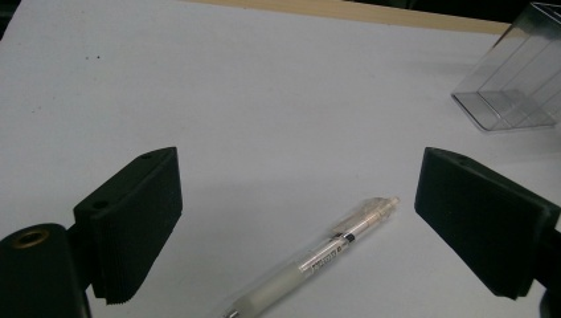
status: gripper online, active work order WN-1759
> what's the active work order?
WN-1759
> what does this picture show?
it shows a pen on a white surface between a gripper's two black fingers, with a clear plastic container off to the right.
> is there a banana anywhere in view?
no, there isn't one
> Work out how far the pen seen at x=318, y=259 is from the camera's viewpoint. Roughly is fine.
166 mm, roughly.
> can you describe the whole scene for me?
a pen with a clear barrel is lying on a white surface between two black gripper fingers. there's a clear plastic container over at the upper right. a light wood-coloured strip runs along the far edge, with a dark area beyond it.
